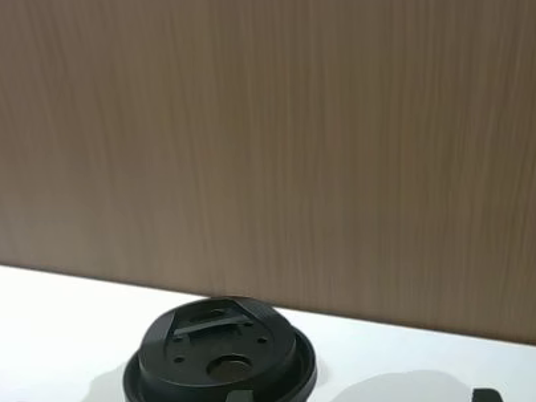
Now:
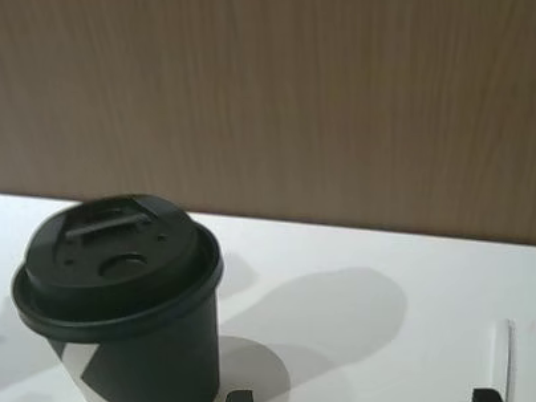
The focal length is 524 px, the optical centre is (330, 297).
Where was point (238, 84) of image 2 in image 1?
[323, 192]
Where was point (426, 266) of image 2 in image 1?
[499, 372]
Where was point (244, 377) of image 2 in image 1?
out of view
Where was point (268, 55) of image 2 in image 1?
[354, 168]
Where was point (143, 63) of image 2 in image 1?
[239, 171]
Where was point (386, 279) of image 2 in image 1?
[460, 383]
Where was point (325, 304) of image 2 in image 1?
out of view
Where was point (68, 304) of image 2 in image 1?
[176, 401]
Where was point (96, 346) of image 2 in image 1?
out of view
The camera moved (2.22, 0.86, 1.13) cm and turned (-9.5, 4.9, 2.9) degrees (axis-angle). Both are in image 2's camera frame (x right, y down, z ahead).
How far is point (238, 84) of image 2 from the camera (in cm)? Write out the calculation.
Same point in image 1: (323, 192)
Lens distortion: small
Corrected for the turn = (323, 192) rotated by (9.5, -4.9, -2.9) degrees = (269, 98)
Parallax in x = 269 - 238 = 31 px
Pixels from centre = 269 - 330 = -61 px
Depth = (focal length · move right - pixels from centre · move ahead) / parallax = (524 · 2.22 - (-61) · 1.13) / 31 = (1163.28 - (-68.93)) / 31 = 1232.21 / 31 = 39.7 cm
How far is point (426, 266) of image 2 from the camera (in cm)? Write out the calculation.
Same point in image 1: (499, 372)
Lens distortion: small
Corrected for the turn = (499, 372) rotated by (9.5, -4.9, -2.9) degrees = (451, 277)
Parallax in x = 451 - 426 = 25 px
Pixels from centre = 451 - 330 = 121 px
Depth = (focal length · move right - pixels from centre · move ahead) / parallax = (524 · 2.22 - 121 · 1.13) / 25 = (1163.28 - 136.73) / 25 = 1026.55 / 25 = 41.1 cm
